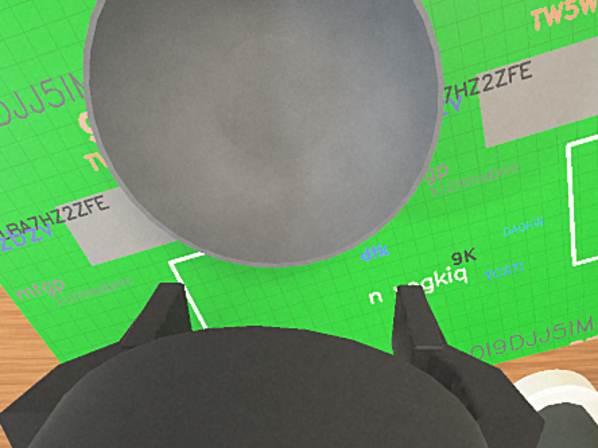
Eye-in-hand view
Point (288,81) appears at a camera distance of 0.244 m.
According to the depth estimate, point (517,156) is 0.263 m from the camera.
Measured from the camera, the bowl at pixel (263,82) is 0.244 m away.
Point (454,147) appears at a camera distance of 0.262 m.
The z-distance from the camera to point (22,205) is 0.284 m.
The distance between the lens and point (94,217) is 0.287 m.
